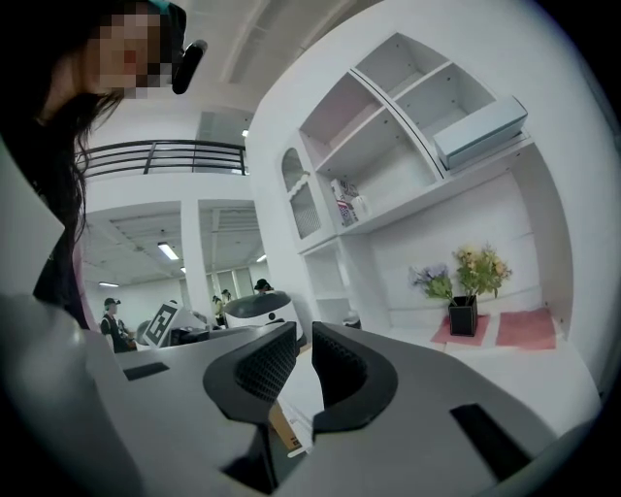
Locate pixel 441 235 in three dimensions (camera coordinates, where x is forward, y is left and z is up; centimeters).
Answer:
(47.1, -53.1, 5.1)

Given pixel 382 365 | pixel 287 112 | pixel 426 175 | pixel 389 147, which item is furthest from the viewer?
pixel 287 112

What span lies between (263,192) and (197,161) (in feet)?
5.242

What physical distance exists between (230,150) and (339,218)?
10.014 ft

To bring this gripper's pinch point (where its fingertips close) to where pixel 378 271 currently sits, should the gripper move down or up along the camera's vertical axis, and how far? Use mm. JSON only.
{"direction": "down", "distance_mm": 66}

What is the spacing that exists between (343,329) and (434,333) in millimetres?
686

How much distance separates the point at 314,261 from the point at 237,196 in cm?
177.7

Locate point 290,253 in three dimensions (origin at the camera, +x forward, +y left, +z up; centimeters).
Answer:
(143.9, 18.9, -5.7)

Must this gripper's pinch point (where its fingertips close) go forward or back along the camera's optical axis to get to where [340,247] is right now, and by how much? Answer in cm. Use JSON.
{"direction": "forward", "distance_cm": 49.2}

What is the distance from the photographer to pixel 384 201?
2.143ft

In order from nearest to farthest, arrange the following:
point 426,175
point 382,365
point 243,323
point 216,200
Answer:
1. point 382,365
2. point 426,175
3. point 243,323
4. point 216,200

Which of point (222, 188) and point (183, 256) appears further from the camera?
point (222, 188)

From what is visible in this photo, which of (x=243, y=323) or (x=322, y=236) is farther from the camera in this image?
(x=243, y=323)

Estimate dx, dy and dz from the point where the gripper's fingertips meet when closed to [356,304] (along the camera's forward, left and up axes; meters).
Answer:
(0.453, -0.197, -0.176)

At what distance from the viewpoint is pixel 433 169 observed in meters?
0.301

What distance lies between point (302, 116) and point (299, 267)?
136.1 cm

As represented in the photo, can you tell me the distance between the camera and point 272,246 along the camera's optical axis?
1.775m

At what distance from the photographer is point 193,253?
4.740 ft

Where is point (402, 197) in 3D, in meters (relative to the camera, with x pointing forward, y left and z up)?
(0.584, -0.420, 0.230)

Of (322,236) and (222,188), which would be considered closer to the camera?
(322,236)

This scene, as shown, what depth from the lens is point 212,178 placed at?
1788mm

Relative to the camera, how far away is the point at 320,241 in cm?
67.0

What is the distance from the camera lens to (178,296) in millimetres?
4916

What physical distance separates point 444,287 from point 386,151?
641mm

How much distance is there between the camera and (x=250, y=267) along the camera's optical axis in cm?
630.5

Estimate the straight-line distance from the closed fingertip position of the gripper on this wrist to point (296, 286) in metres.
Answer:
1.372

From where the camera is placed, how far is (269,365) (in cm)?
7.3
